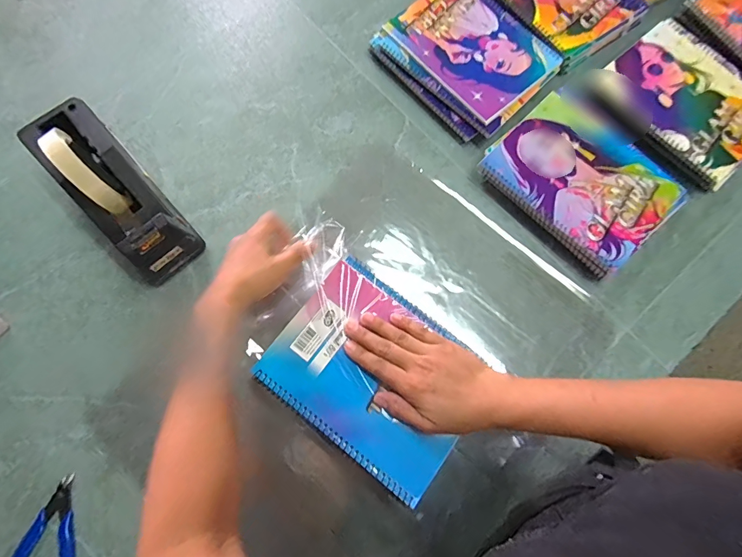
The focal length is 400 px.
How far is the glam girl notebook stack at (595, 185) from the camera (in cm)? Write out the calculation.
Edges: (518, 123), (647, 239)
True span ≈ 21.7 cm
Apparent span = √((647 − 518)² + (239 − 123)²) = 173 px
Depth = focal length × true span ÷ apparent span = 400 × 21.7 ÷ 173 = 50.2 cm
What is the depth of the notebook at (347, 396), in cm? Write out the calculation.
Edges: (295, 313), (455, 444)
True span ≈ 20.8 cm
Apparent span = √((455 − 295)² + (444 − 313)²) = 207 px
Depth = focal length × true span ÷ apparent span = 400 × 20.8 ÷ 207 = 40.2 cm
